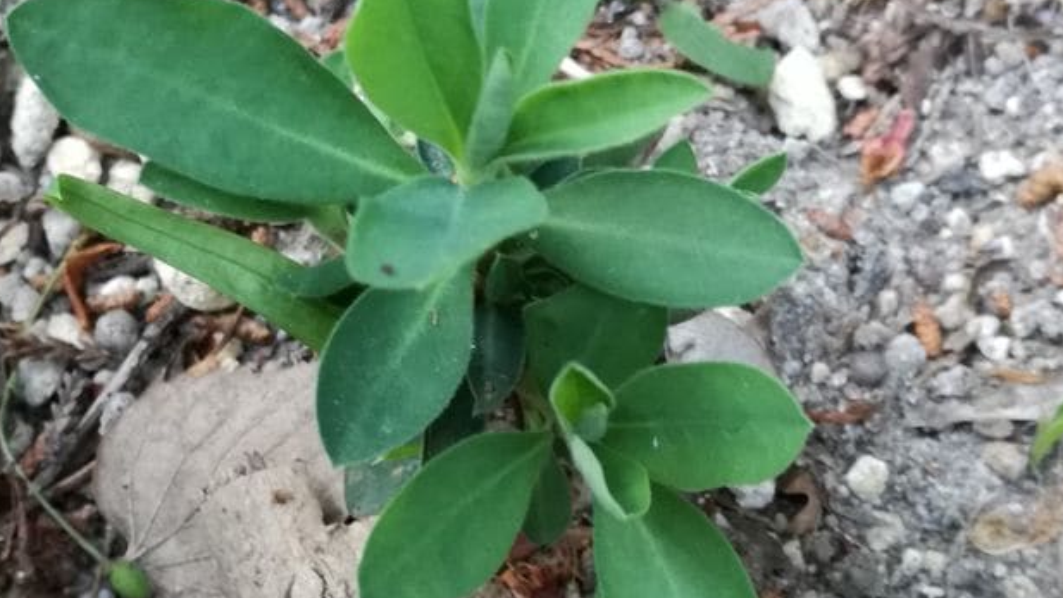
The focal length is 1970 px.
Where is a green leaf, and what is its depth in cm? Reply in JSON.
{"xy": [202, 88], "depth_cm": 23.8}
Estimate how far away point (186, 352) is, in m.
0.34
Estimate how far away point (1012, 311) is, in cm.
32.2
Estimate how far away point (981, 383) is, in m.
0.32
